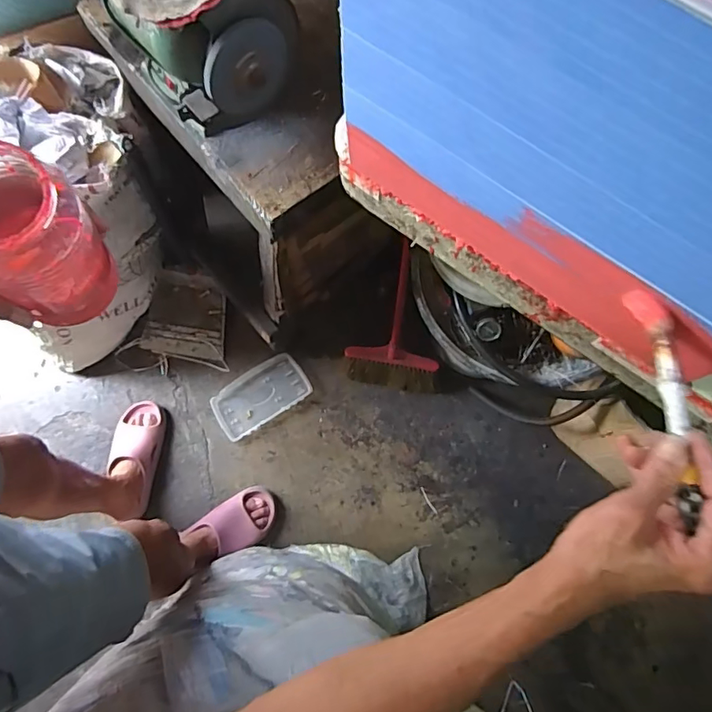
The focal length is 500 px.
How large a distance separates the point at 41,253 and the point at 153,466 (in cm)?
113.3

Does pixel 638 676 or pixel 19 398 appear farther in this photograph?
pixel 19 398

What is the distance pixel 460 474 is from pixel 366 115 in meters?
1.053

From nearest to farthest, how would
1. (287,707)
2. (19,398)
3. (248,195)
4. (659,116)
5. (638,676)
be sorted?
1. (659,116)
2. (287,707)
3. (248,195)
4. (638,676)
5. (19,398)

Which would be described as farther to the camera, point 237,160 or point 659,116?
point 237,160

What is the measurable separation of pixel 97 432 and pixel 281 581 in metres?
0.750

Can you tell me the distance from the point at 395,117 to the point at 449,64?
79 millimetres

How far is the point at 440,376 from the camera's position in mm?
1320

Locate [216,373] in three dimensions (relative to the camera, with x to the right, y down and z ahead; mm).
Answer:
(-380, 48, 1365)

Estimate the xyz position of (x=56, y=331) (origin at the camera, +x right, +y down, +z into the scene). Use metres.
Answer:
(-0.710, -0.057, 1.190)

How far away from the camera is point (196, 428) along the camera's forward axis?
133.6 cm

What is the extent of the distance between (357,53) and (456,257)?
0.216m

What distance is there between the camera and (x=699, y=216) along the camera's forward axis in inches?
11.01

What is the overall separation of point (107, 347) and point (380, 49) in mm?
1210

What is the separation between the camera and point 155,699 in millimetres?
610

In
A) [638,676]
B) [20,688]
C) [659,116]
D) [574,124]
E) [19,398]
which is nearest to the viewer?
[659,116]

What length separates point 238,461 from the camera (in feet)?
4.285

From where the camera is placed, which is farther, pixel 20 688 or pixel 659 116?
pixel 20 688

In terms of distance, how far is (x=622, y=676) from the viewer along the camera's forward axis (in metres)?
1.177

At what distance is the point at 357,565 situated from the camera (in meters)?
1.219

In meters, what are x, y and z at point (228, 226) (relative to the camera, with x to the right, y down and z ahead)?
(-0.383, -0.390, 1.513)

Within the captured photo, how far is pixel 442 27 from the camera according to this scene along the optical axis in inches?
11.25

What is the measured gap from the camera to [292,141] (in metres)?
0.731
